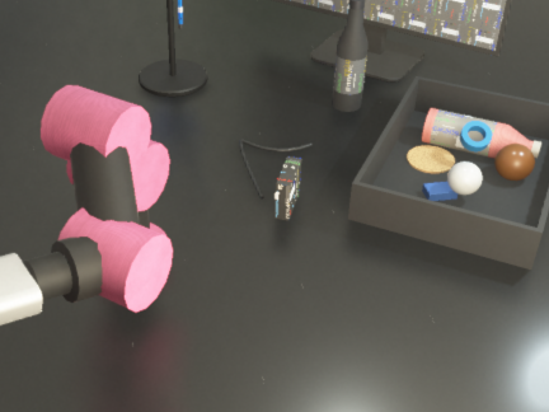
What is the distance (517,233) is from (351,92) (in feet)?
1.657

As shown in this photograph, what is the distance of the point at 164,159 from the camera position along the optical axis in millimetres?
1202

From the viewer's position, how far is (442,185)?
1472mm

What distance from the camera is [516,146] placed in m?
1.487

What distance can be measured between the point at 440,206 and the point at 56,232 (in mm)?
629

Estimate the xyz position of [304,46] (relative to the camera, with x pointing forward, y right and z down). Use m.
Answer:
(1.926, 0.068, -0.369)

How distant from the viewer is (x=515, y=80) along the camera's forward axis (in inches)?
71.70

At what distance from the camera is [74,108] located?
3.552ft

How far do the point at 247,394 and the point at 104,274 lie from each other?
0.881ft

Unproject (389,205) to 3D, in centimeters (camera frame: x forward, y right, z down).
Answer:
(136.9, 18.7, -0.1)

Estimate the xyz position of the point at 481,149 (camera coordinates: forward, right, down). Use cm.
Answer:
(151.7, 36.8, -10.1)

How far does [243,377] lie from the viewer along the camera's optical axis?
1132mm

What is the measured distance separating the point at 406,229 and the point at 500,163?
238mm

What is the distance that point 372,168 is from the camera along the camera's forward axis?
145.8 centimetres

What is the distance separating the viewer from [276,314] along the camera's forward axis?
123.0 centimetres

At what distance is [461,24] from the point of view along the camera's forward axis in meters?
1.737
